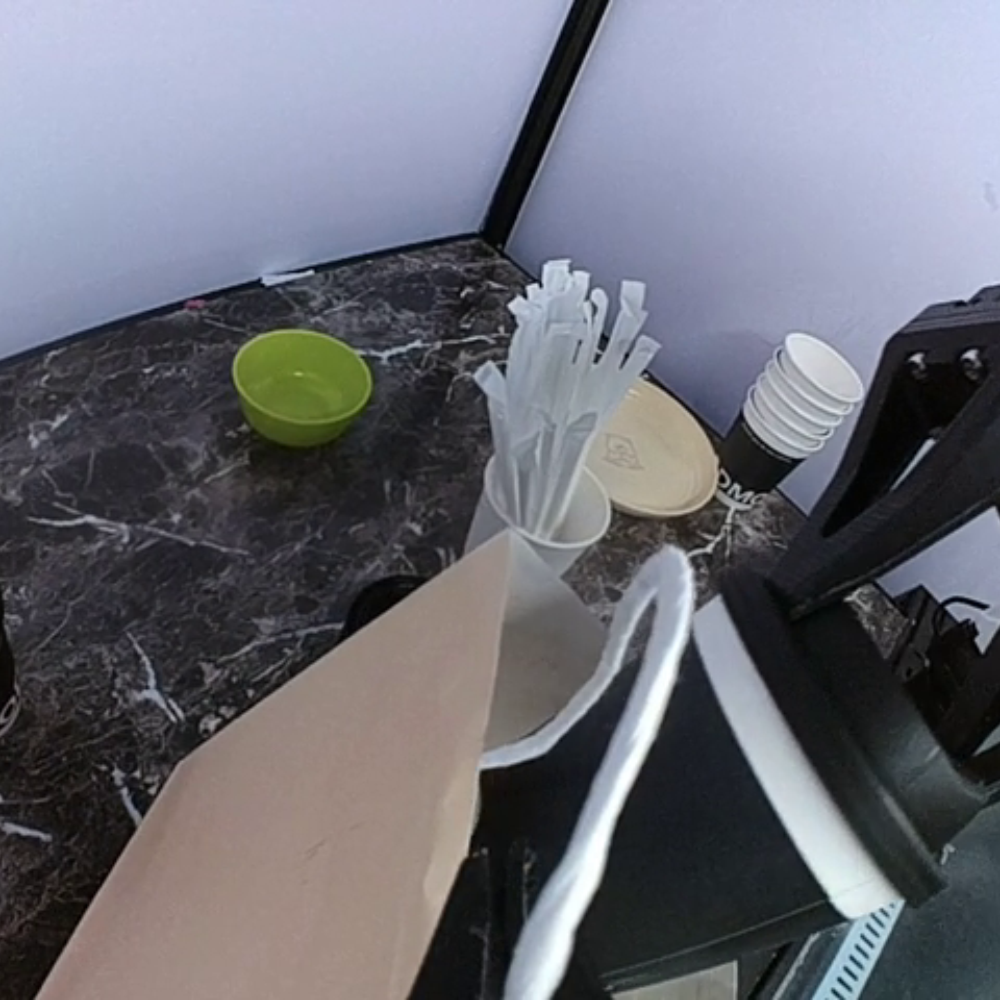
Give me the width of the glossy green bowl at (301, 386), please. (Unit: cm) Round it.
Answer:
11 cm.
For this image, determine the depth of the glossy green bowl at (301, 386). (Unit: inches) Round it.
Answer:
23 in.
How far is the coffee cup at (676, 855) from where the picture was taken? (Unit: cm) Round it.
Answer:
12 cm.
